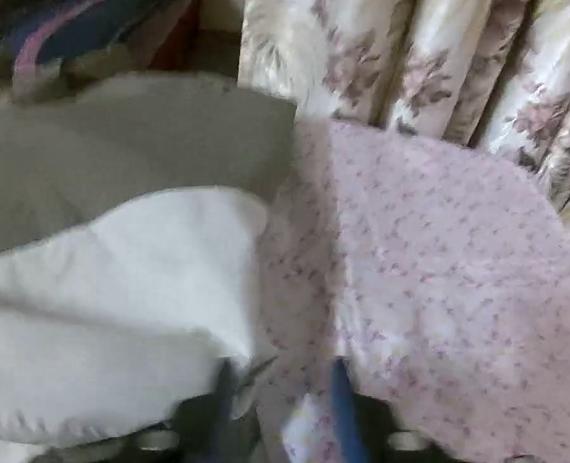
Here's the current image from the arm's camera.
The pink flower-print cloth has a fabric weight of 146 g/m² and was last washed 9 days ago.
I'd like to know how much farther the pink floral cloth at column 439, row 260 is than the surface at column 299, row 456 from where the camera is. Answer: That's about 8.1 cm.
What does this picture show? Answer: It shows grey and white fabric next to a pink flower-print cloth, with floral curtains behind and dark gripper parts at the bottom.
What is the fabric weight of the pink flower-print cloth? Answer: 146 g/m²
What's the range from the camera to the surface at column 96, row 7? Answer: I'd estimate 112.6 cm.
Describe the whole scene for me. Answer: A pink cloth with a small flower print covers a surface on the right, and grey and white fabric lies on the left. Behind the pink cloth hang pale curtains with a larger flower pattern, and some dark items are in the top left corner. Blurry dark parts, probably the gripper's fingers, show at the bottom edge.
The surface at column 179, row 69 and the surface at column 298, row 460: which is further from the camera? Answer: My answer is the surface at column 179, row 69.
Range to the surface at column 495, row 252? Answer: Looks like 22.9 cm.
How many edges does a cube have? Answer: 12 edges
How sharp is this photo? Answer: It is rather soft and blurry, especially the dark gripper parts at the bottom edge.
